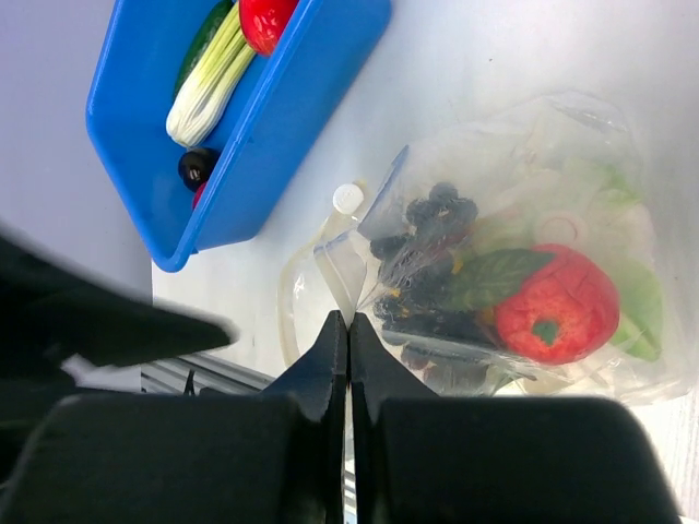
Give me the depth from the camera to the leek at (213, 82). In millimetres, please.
Its depth is about 546 millimetres.
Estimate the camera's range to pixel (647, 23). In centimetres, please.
Depth: 29.6 centimetres.
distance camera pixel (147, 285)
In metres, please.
Maybe 0.795 metres.
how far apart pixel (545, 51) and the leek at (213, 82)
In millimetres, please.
approx 399 millimetres
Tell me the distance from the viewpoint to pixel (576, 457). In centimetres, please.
Depth: 3.1 centimetres.
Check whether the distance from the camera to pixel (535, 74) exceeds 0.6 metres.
no
